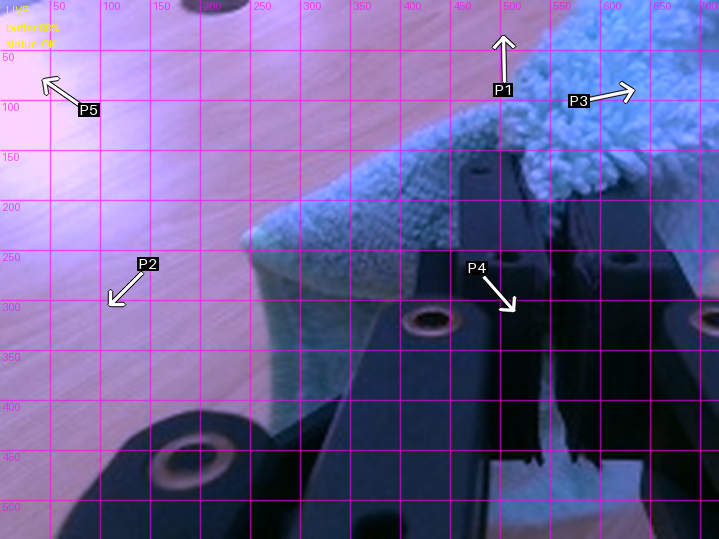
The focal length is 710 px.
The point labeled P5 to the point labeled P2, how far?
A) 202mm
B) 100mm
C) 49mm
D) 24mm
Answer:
A
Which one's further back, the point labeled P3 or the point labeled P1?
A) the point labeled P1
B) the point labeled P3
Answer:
A
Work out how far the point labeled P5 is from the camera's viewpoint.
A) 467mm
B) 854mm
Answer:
A
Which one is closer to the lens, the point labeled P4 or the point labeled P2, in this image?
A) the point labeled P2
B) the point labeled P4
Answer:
B
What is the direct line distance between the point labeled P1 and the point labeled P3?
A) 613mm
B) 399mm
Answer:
B
